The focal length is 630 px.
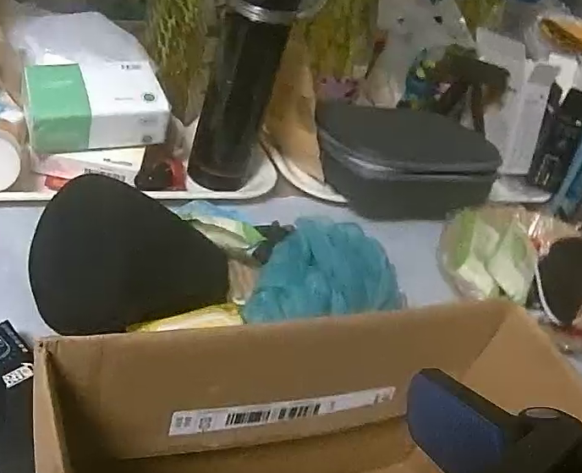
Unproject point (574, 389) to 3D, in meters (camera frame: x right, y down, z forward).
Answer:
(0.153, 0.080, 0.303)

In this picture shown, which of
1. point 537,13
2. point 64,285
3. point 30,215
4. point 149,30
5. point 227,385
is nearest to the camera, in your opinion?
point 227,385

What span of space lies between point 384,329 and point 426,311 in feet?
0.087

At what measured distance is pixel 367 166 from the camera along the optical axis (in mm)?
621

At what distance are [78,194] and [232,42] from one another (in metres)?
0.223

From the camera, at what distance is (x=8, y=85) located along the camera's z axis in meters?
0.575

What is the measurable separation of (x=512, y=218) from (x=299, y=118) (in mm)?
270

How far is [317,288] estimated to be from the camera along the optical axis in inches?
16.23

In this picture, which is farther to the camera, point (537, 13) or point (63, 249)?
point (537, 13)

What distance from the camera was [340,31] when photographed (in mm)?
760

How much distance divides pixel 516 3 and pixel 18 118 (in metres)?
0.847

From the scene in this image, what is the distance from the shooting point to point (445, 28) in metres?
0.837

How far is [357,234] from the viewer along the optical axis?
0.438 m

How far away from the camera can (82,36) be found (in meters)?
0.642

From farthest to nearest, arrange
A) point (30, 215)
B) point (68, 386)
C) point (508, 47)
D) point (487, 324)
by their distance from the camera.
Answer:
point (508, 47) → point (30, 215) → point (487, 324) → point (68, 386)

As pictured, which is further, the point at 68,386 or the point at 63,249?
the point at 63,249

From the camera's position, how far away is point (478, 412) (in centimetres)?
10.9

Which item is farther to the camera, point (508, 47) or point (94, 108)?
point (508, 47)

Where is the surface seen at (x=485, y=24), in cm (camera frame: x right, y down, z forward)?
(29.3, -30.7, 85.5)

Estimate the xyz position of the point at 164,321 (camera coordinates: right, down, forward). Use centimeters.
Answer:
(-8.6, 5.8, 42.0)

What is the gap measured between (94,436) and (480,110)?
0.699 metres

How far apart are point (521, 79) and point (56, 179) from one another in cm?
58.0

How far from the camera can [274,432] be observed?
312 millimetres
